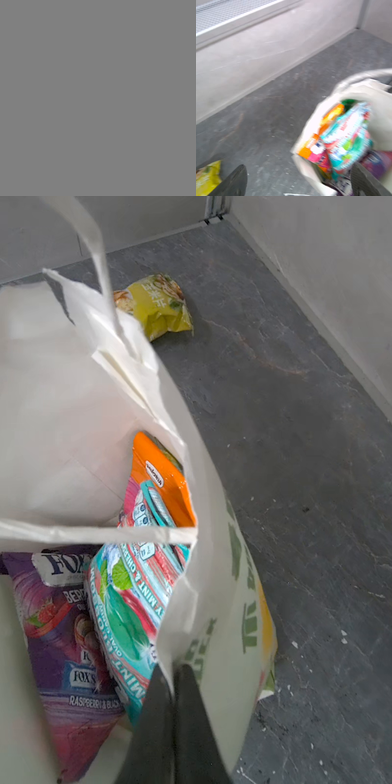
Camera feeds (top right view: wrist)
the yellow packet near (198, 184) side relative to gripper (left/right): left
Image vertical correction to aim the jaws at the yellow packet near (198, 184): down
